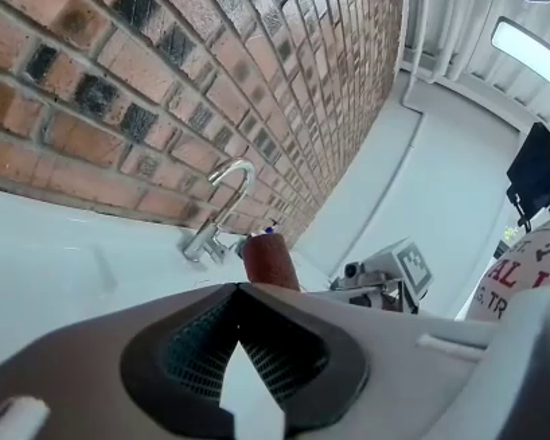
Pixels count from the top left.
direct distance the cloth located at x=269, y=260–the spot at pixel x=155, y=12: 33.2 cm.
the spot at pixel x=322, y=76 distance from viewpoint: 54.5 cm.
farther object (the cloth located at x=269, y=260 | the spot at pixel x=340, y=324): The cloth located at x=269, y=260.
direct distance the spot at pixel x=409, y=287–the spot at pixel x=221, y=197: 44.3 cm.
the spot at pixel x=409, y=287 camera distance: 20.6 cm.
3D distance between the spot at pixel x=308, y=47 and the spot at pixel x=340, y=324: 58.3 cm.
